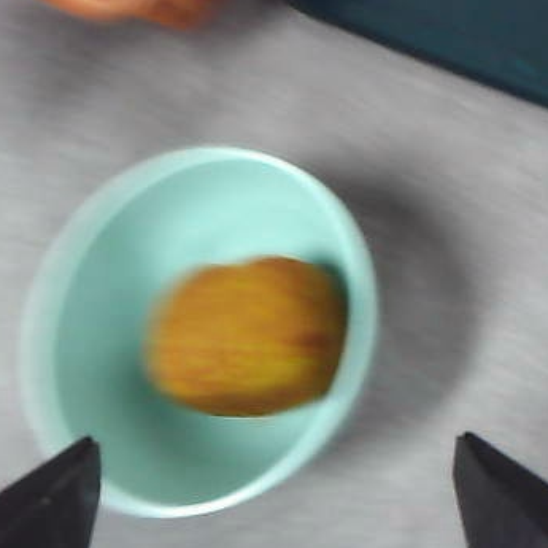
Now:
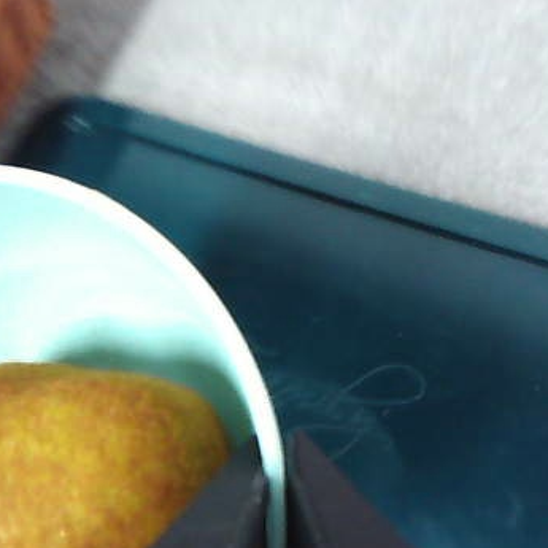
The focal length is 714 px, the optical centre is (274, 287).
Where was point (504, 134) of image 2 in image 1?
out of view
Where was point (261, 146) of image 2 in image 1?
out of view
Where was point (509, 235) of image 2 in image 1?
out of view
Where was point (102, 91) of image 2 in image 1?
out of view
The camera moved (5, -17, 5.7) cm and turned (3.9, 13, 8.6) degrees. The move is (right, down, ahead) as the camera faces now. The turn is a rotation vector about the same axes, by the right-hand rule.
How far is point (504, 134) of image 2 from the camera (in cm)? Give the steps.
Same point in image 1: out of view, so can't triangulate
Depth ~ 24.6 cm
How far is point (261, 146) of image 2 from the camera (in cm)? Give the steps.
Same point in image 1: out of view, so can't triangulate
Depth ~ 25.9 cm
